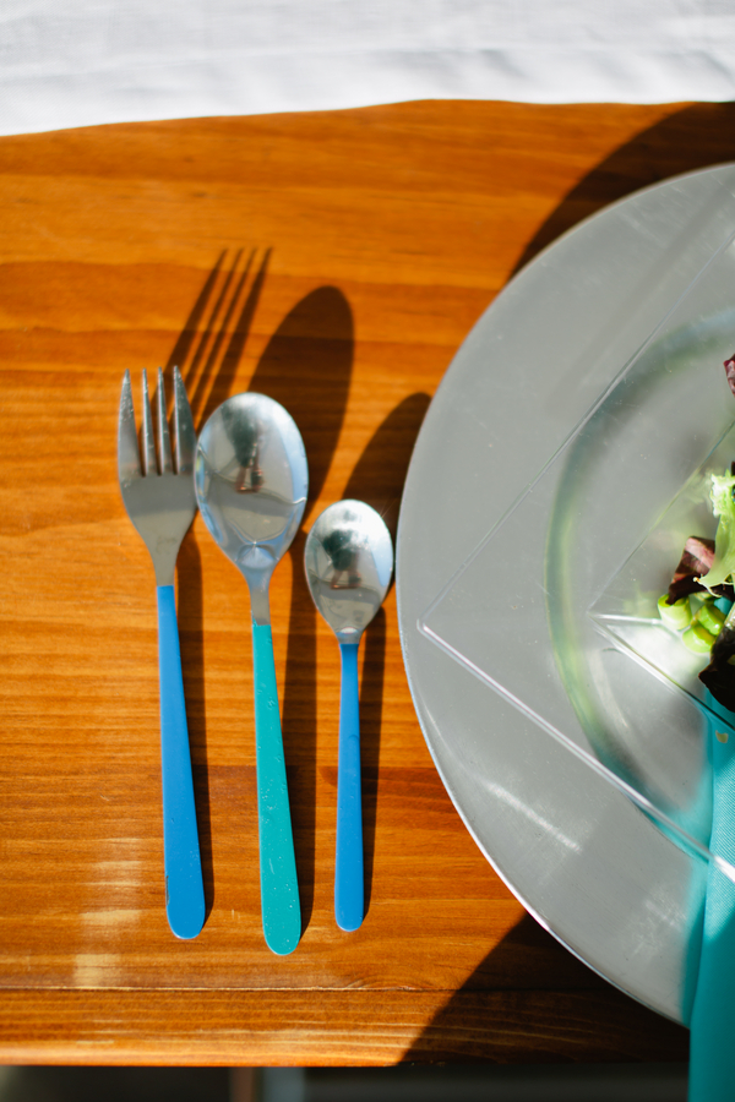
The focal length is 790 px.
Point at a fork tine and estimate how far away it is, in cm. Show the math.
Location: (128, 436)
Edges: (125, 372), (129, 481)
Span in pixels = sqrt((129 - 125)^2 + (481 - 372)^2) = 109 px
True span ≈ 4.0 cm
Distance = focal length * true span / span in pixels = 790 * 4.0 / 109 = 29.0 cm
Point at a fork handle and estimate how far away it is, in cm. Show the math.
Location: (178, 781)
Edges: (165, 585), (188, 936)
Span in pixels = sqrt((188 - 165)^2 + (936 - 585)^2) = 352 px
True span ≈ 11.4 cm
Distance = focal length * true span / span in pixels = 790 * 11.4 / 352 = 25.6 cm
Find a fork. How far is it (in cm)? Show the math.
Location: (162, 539)
Edges: (162, 372), (186, 936)
Span in pixels = sqrt((186 - 162)^2 + (936 - 372)^2) = 565 px
True span ≈ 19.6 cm
Distance = focal length * true span / span in pixels = 790 * 19.6 / 565 = 27.4 cm
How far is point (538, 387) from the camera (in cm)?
28.3
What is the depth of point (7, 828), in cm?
26.4
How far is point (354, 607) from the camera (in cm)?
27.7
